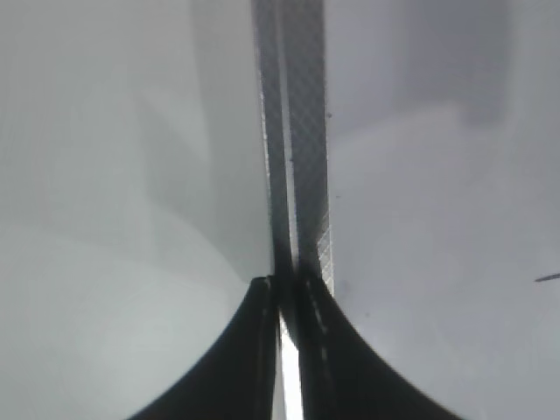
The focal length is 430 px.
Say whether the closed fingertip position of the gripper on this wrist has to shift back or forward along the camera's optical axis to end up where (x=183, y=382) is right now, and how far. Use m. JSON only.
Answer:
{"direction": "back", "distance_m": 0.049}

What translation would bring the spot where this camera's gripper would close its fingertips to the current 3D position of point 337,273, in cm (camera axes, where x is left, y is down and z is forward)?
(-1.4, -1.2, 0.9)

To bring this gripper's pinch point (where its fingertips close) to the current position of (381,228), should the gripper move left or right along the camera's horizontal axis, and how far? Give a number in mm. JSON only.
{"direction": "right", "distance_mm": 28}

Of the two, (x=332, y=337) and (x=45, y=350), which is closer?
(x=332, y=337)

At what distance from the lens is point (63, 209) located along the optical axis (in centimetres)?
13.9

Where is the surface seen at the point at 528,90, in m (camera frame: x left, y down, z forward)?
(-0.074, -0.031, 0.129)

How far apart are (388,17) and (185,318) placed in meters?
0.115

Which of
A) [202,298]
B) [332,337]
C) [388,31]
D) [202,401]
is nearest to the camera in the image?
[202,401]

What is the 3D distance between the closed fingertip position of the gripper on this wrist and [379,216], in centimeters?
4.0

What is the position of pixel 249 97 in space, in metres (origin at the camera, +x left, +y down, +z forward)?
(0.008, -0.027, 0.120)

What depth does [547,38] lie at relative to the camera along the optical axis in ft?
0.412

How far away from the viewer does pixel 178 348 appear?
154 millimetres

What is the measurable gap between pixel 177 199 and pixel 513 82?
10.8 centimetres

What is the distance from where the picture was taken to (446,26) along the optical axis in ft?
0.398

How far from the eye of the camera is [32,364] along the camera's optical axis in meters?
0.155

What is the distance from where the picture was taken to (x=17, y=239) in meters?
0.141

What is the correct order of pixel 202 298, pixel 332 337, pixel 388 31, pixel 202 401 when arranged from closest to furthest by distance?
pixel 202 401
pixel 332 337
pixel 388 31
pixel 202 298

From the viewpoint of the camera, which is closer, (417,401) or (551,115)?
(417,401)

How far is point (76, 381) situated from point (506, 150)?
0.543 feet

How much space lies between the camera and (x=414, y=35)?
120 millimetres

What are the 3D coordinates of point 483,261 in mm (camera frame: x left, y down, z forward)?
(-64, 21, 138)

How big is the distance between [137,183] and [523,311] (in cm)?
13.5

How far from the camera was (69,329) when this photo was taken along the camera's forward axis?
15.1cm

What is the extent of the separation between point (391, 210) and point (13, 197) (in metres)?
0.118

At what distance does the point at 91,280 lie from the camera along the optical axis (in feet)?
0.480

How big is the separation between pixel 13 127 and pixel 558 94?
0.164 m
